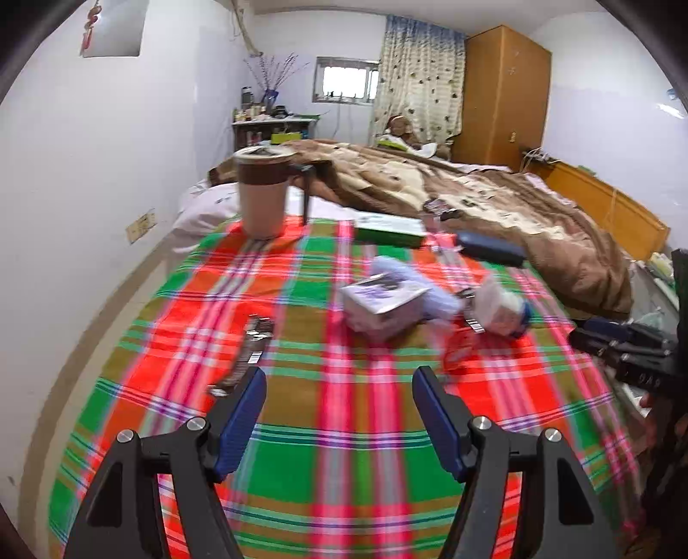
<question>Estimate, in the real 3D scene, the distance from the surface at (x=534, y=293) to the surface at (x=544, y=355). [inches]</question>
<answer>Just about 5.4 inches.</answer>
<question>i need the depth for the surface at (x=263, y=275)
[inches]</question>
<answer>Roughly 12.2 inches from the viewpoint.</answer>
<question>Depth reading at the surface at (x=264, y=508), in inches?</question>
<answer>4.7 inches from the camera.</answer>
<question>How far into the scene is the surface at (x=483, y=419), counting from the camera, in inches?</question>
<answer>About 2.9 inches.</answer>
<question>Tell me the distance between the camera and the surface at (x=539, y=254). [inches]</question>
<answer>It's roughly 24.2 inches from the lens.</answer>
